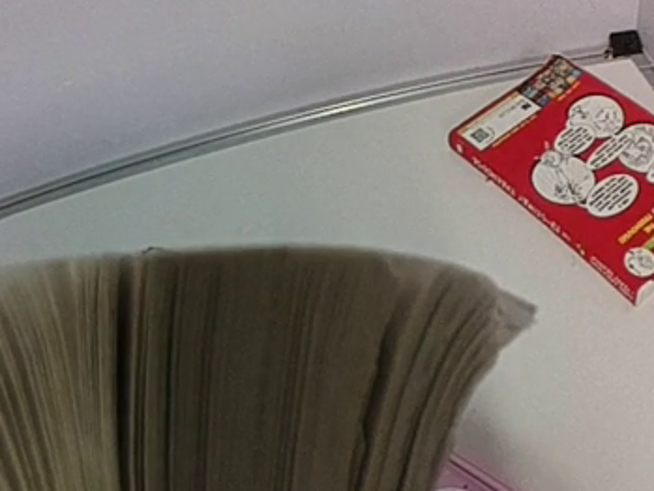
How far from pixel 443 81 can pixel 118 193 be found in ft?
1.039

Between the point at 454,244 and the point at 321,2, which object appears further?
the point at 321,2

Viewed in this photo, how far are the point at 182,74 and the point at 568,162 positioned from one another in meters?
0.337

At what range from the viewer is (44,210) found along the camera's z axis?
1.928 ft

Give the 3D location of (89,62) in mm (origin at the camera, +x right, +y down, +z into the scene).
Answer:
(-207, -168, 536)

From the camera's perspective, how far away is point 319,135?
55.7 cm

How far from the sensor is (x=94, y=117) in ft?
1.919

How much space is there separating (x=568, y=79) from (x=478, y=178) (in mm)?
121

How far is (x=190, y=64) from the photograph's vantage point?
55.6 centimetres

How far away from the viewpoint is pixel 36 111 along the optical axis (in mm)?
566

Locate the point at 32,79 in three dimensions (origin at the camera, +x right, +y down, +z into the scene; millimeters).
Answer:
(-263, -159, 538)

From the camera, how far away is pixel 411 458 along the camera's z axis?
5.6 centimetres

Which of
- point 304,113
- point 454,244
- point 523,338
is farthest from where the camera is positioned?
point 304,113

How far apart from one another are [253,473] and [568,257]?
415mm

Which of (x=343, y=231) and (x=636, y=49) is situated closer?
(x=343, y=231)

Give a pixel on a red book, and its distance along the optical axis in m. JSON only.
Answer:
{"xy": [598, 175], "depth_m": 0.445}

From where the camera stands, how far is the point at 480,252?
17.63 inches

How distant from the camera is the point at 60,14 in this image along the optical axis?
493 millimetres
